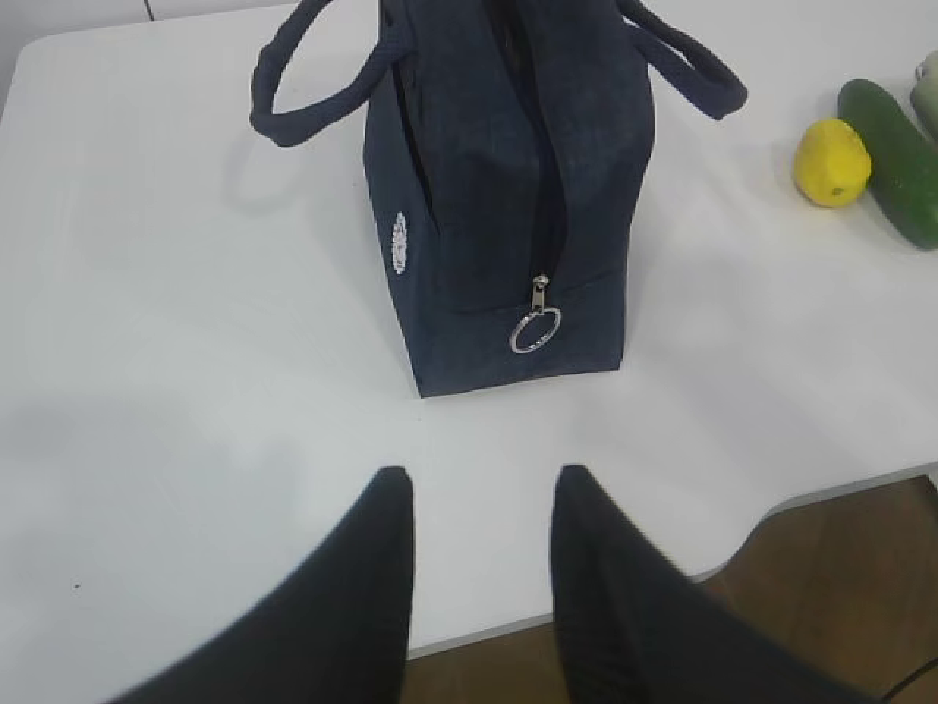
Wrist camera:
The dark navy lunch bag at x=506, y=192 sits 20.7 cm from the gripper's fingertips.
